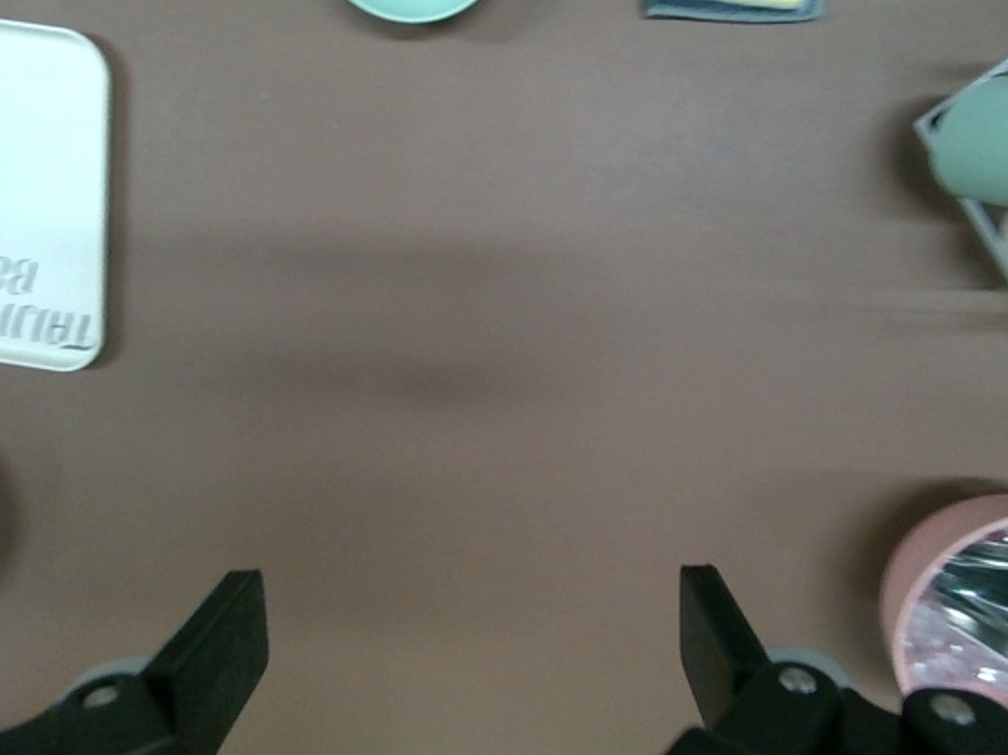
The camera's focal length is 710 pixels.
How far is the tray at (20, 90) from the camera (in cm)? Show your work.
Actual size ≈ 26.7 cm
Edge pixels: (22, 24), (22, 364)
Apparent size = 364 - 24 = 340 px
Depth = focal length · actual size / apparent size = 710 · 26.7 / 340 = 55.8 cm
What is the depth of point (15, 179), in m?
0.549
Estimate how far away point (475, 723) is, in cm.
62.3
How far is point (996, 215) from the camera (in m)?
0.506
